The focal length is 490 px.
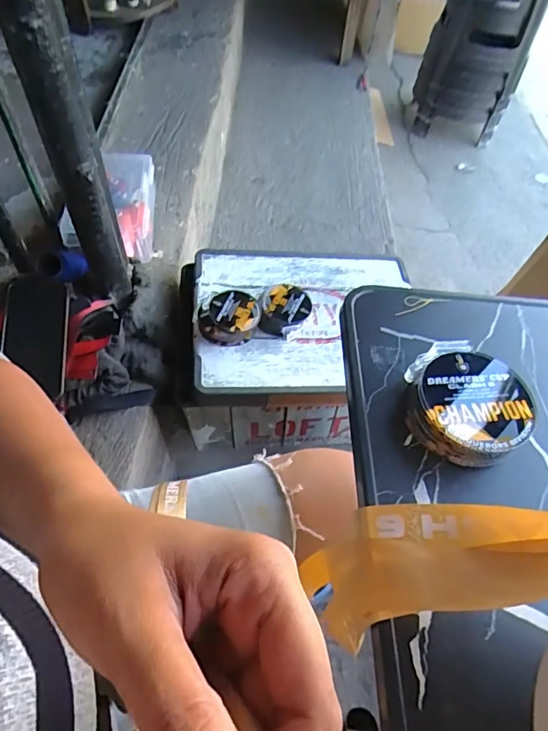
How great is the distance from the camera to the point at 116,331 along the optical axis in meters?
0.695

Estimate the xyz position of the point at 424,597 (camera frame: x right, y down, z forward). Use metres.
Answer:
(0.076, 0.117, 0.244)

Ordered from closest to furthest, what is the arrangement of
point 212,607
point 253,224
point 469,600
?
1. point 212,607
2. point 469,600
3. point 253,224

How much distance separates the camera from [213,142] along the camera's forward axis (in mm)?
1108

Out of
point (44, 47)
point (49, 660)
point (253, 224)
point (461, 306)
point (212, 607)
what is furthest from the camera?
point (253, 224)

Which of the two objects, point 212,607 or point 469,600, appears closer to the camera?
point 212,607

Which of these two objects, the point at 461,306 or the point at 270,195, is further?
the point at 270,195

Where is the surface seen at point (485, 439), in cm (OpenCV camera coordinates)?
(12.7, 4.4, 29.1)

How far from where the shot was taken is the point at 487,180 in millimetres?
1723

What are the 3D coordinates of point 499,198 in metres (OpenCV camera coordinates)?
(0.771, -0.573, 1.662)

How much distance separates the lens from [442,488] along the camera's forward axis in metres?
0.302

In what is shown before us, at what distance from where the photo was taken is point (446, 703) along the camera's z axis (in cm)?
23.4

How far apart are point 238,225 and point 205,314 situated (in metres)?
0.518

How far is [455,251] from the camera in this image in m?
1.478

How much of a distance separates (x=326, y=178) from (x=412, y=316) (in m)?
0.986

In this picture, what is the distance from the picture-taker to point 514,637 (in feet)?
0.837

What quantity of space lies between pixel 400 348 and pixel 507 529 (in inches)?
6.01

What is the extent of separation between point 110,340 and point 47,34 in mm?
356

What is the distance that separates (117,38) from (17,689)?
145.6cm

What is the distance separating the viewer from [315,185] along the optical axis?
1.259m

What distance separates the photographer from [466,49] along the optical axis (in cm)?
153.3

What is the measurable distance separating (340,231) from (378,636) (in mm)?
1046

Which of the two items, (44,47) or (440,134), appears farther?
(440,134)
